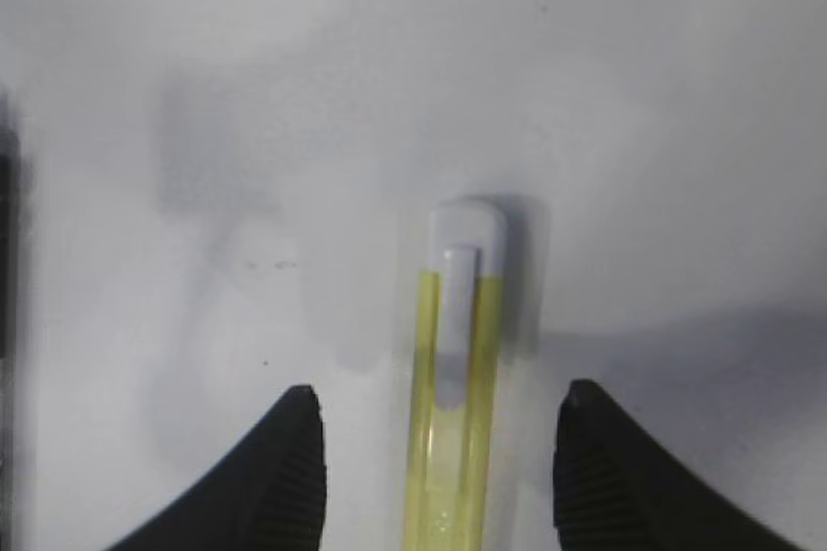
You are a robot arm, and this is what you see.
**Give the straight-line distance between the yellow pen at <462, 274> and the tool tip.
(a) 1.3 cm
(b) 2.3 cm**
(b) 2.3 cm

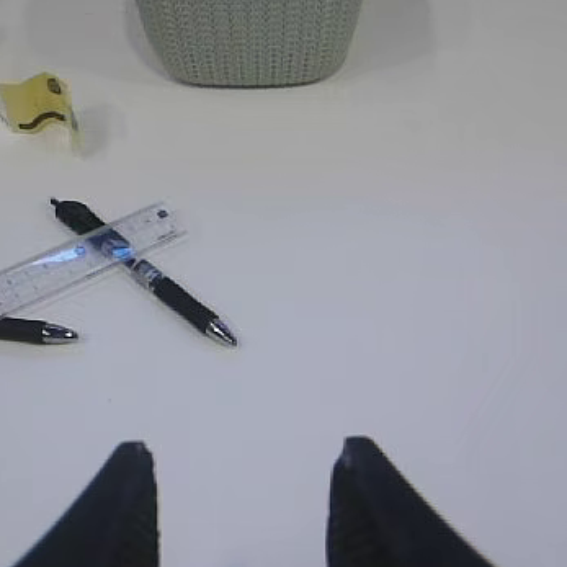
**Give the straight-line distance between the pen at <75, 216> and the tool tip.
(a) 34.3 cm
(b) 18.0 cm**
(a) 34.3 cm

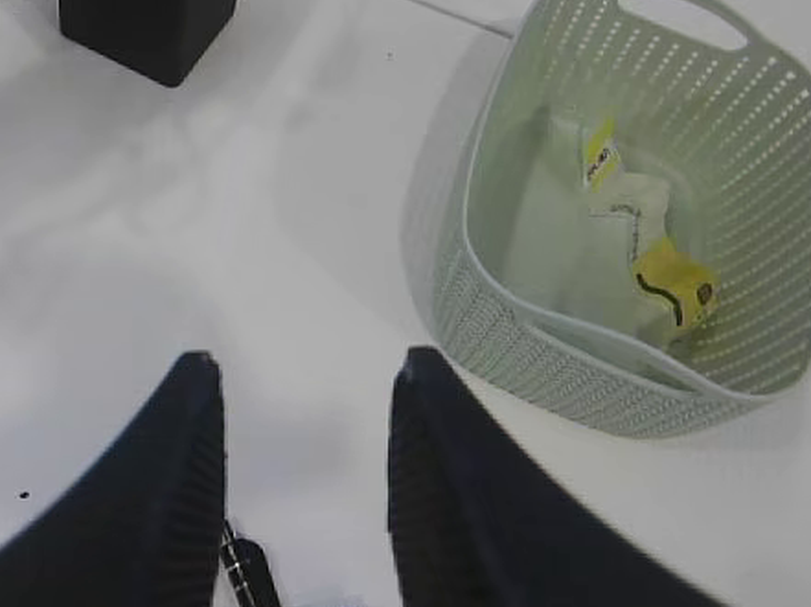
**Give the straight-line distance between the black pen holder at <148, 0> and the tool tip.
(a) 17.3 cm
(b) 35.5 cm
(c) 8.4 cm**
(b) 35.5 cm

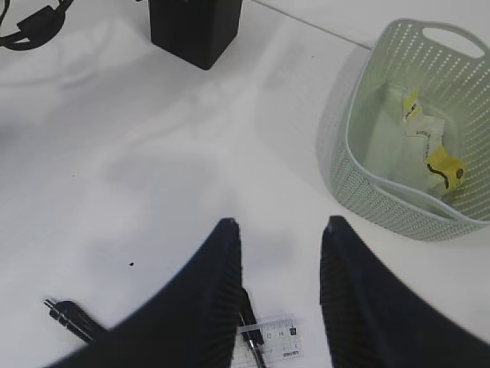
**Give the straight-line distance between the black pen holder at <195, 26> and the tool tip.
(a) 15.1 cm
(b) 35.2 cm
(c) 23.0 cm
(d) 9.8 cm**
(b) 35.2 cm

